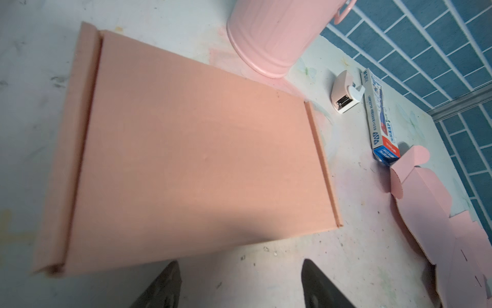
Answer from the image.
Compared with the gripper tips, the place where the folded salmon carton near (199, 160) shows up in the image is higher.
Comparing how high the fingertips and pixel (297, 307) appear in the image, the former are higher.
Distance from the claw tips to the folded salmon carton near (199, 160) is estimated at 6 cm.
